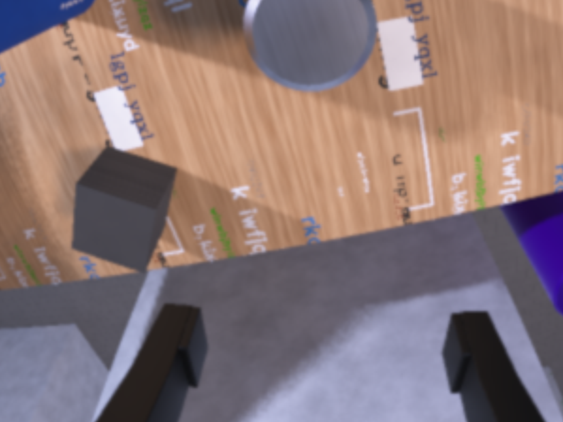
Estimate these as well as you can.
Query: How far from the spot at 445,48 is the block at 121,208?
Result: 0.245 meters.
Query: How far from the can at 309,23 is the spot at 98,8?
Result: 0.201 meters.
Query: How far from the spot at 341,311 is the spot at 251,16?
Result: 0.641 meters.
